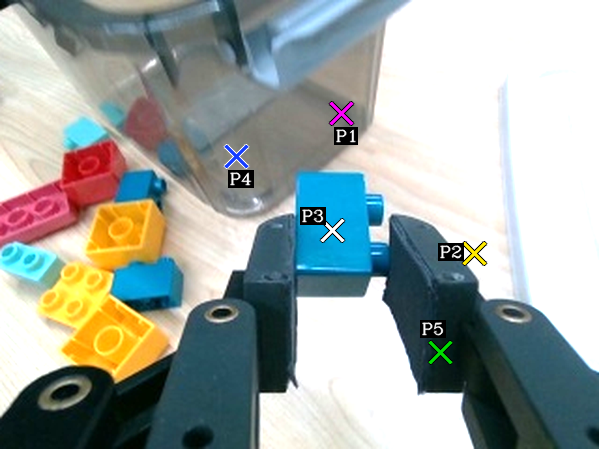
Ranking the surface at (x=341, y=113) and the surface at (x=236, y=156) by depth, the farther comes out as the surface at (x=341, y=113).
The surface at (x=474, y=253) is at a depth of 20.3 cm.
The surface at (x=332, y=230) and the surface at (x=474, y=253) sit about 13.1 cm from each other.
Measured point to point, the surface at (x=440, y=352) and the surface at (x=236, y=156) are 13.8 cm apart.
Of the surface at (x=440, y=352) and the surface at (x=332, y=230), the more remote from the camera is the surface at (x=332, y=230).
